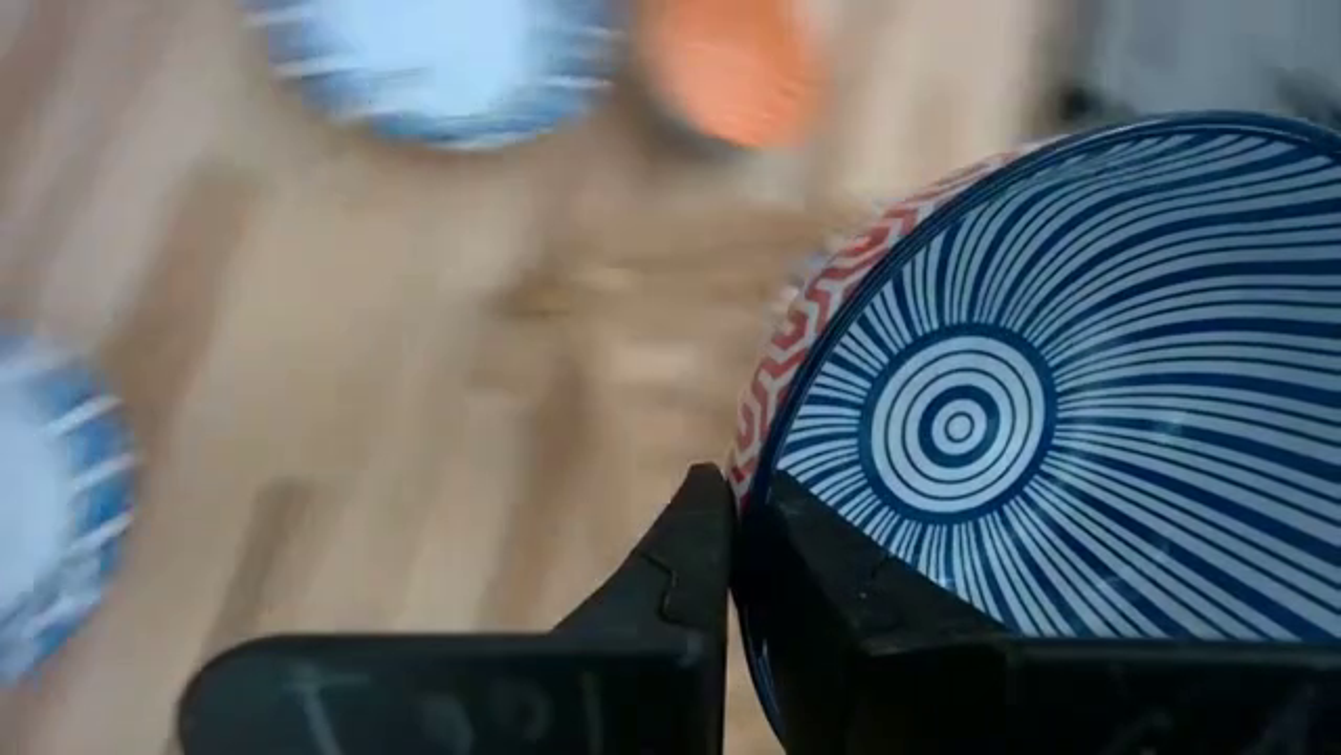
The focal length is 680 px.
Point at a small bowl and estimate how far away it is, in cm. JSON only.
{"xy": [453, 74], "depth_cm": 37.5}
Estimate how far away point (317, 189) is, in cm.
34.3
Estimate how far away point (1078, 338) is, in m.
0.135
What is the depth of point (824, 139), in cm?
49.7
